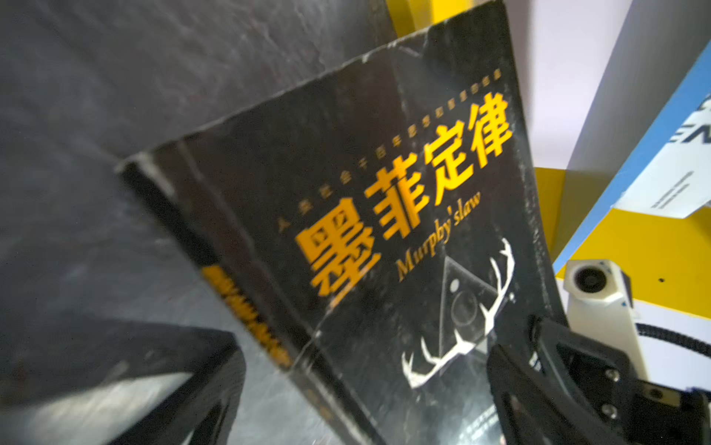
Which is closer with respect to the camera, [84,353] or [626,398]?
[84,353]

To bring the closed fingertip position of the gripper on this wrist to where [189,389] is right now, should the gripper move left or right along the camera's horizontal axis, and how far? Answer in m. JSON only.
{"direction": "left", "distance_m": 0.047}

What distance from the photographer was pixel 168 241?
7.2 cm

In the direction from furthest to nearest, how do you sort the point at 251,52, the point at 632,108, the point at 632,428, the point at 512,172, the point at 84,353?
the point at 632,108, the point at 632,428, the point at 512,172, the point at 251,52, the point at 84,353

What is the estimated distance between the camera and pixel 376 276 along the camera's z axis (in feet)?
0.302

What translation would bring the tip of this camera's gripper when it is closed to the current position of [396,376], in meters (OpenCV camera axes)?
(0.016, 0.010, 0.010)

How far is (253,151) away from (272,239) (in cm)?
2.2

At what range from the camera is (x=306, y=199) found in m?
0.073

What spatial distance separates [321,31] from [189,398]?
12.7 centimetres

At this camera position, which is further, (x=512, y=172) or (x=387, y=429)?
(x=512, y=172)

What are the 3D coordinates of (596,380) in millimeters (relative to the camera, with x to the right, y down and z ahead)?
(152, 97, 160)

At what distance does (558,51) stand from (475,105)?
47.9 centimetres

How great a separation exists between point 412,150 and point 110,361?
107 millimetres

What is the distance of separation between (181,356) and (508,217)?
0.151 metres

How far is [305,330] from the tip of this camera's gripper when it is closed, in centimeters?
2.9

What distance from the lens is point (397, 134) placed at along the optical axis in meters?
0.088

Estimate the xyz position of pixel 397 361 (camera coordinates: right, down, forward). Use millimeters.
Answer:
(15, 55, 103)

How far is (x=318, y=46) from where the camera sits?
0.341ft

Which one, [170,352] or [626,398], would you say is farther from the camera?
[626,398]

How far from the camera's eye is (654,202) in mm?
196

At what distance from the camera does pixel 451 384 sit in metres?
0.124

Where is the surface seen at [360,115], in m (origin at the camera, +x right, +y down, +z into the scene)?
(0.000, -0.031, 0.080)

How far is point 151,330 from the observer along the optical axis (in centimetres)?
7.2

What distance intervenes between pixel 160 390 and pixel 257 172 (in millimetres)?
71

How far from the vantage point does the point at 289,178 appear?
69 millimetres

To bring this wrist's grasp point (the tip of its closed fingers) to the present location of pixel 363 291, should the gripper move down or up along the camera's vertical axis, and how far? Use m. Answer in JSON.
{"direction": "up", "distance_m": 0.027}

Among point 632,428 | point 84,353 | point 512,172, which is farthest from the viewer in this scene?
point 632,428
